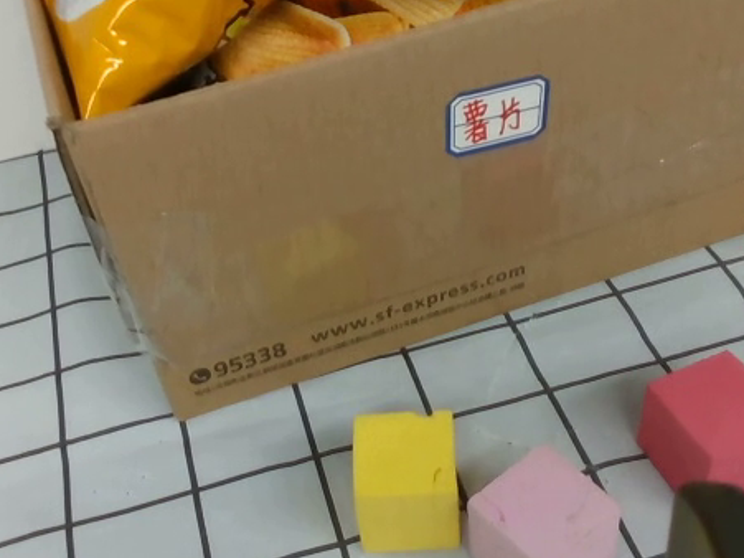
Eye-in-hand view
I'm curious how long the yellow cube at column 404, row 486 is. Around 49 millimeters
What depth would a depth sensor at the camera report for the box at column 302, row 222? Around 355 millimeters
the yellow cube at column 404, row 486, width Around 35 millimeters
